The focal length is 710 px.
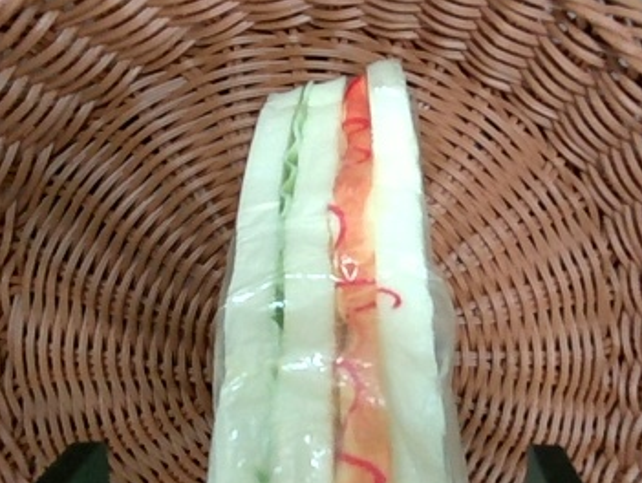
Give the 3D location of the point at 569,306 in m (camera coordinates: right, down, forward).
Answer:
(0.087, 0.023, 0.242)

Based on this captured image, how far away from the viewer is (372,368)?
15.2cm

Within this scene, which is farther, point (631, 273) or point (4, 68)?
point (631, 273)

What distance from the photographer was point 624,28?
0.629ft

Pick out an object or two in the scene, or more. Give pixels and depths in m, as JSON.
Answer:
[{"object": "sandwich", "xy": [331, 366], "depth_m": 0.153}]

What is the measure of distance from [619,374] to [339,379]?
143 mm

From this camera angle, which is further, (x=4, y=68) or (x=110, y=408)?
(x=110, y=408)

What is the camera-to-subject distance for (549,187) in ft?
0.785

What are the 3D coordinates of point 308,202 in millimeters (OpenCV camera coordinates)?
(-3, -10, 183)

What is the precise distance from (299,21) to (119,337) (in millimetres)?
125

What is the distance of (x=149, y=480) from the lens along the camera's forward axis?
0.848 ft

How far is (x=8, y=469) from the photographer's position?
257mm

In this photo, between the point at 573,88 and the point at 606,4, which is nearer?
the point at 606,4

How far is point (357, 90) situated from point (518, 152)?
0.224ft

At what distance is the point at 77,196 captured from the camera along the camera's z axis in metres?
0.250

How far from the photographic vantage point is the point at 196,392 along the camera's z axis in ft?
0.833

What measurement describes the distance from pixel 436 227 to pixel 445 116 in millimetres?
38

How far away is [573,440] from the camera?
9.78 inches
